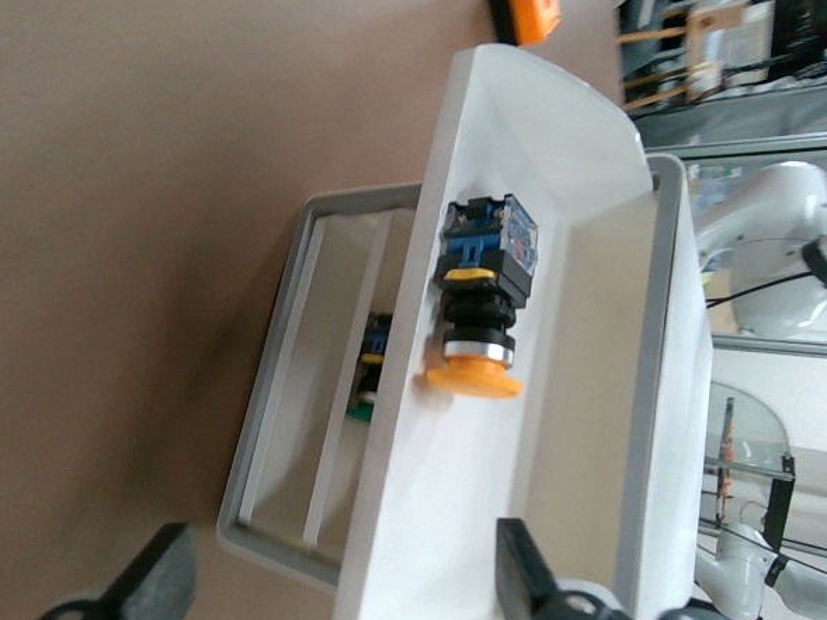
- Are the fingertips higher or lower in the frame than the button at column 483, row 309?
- lower
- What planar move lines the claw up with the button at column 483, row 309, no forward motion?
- 5.1 centimetres to the right / 6.6 centimetres up
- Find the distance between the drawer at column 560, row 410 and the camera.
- 32.9 centimetres
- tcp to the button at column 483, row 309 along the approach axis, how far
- 6.2 centimetres
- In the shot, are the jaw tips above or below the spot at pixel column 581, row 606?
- above
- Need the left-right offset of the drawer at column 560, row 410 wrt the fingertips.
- 11.8 centimetres to the right
